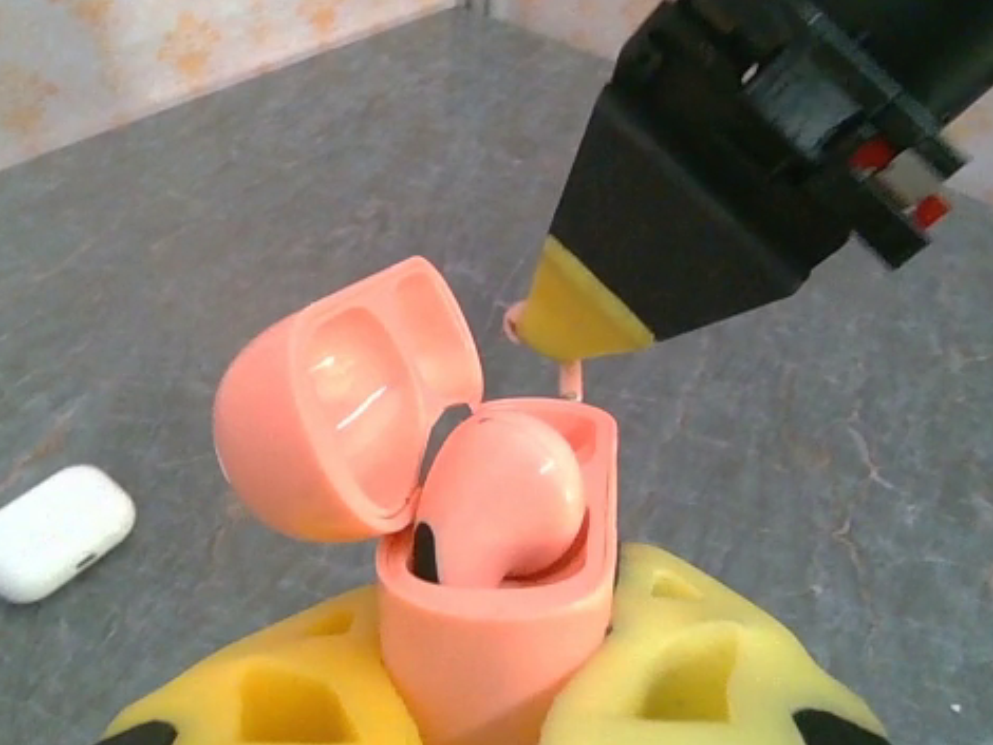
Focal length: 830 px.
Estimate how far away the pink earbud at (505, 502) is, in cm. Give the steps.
True span ≈ 1.5 cm
Endpoints: (421, 492), (584, 512)
Span in the image = √((584 - 421)² + (512 - 492)²) = 164 px
Depth = focal length · true span / span in the image = 830 · 1.5 / 164 = 7.6 cm
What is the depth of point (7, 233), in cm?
51.5
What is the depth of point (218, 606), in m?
0.334
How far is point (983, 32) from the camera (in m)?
0.153
